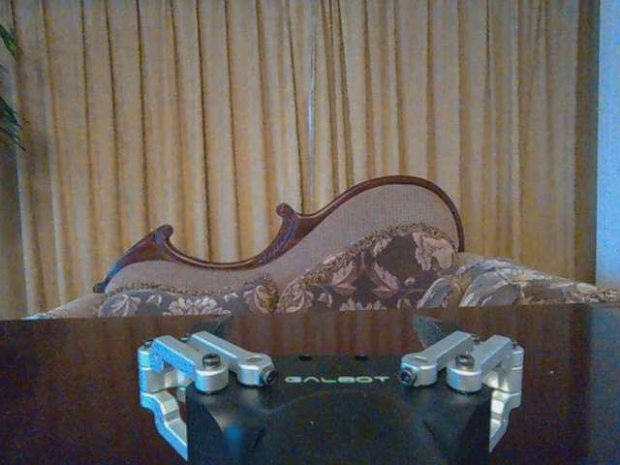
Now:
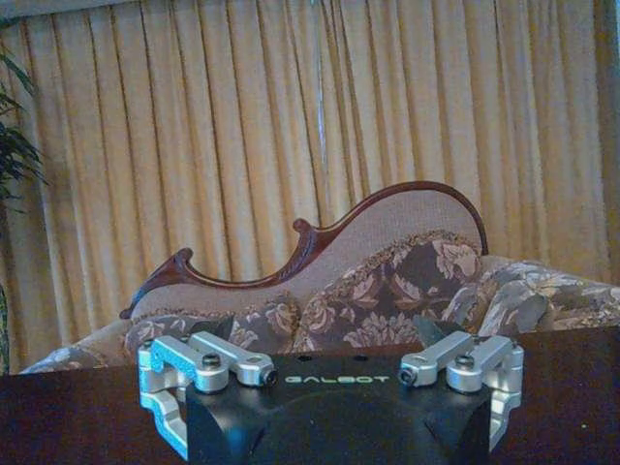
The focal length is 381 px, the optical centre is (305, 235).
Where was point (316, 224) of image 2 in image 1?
[299, 210]
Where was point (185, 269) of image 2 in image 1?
[164, 246]
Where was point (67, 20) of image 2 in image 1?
out of view
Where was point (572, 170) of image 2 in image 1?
[547, 179]
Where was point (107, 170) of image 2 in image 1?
[88, 141]
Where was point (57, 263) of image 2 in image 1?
[29, 232]
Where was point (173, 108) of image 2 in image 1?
[163, 84]
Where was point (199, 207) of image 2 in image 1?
[181, 187]
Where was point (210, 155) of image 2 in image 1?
[197, 135]
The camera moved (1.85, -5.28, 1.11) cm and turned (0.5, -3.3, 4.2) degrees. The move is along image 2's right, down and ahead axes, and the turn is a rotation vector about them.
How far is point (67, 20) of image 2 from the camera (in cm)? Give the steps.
Same point in image 1: out of view, so can't triangulate
Estimated depth ≈ 226.5 cm
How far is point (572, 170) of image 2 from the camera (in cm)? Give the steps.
Same point in image 1: (547, 179)
Lens distortion: small
Without the rotation = (547, 179) rotated by (-0.5, 3.3, -4.2) degrees = (574, 161)
Parallax in y = 161 - 170 = -9 px, too small to triangulate
Estimated depth ≈ 217.4 cm
